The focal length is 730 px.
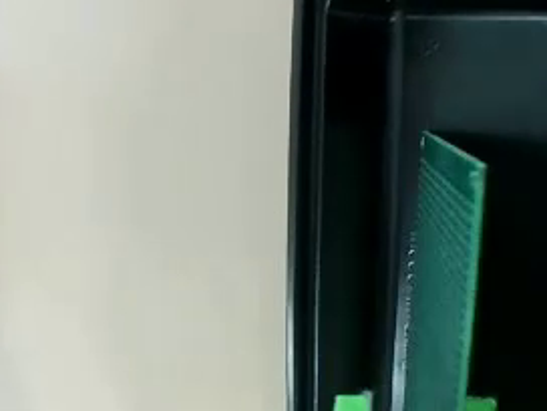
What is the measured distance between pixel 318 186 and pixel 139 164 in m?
0.144

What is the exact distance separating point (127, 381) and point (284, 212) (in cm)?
15.4

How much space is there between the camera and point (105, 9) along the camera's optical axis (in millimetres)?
337

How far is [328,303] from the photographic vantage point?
0.673 ft

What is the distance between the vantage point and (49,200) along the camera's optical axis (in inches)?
15.84

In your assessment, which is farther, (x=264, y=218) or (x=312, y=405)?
(x=264, y=218)

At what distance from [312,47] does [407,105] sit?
1.31 inches

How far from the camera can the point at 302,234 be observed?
0.200 meters

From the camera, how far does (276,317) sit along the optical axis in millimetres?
261

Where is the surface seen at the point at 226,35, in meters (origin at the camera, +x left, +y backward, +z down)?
(0.019, -0.267, -0.064)

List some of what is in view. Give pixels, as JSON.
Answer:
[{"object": "green BCB", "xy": [431, 345]}]

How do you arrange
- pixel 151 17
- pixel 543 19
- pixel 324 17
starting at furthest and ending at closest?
pixel 151 17 → pixel 324 17 → pixel 543 19

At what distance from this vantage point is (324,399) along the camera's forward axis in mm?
209

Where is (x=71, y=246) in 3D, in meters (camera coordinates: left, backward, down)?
(0.111, -0.384, 0.021)

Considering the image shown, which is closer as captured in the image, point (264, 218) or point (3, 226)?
point (264, 218)

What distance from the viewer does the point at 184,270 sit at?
30.2cm

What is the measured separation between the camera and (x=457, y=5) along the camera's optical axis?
0.183 meters

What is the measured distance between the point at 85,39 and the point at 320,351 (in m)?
0.223
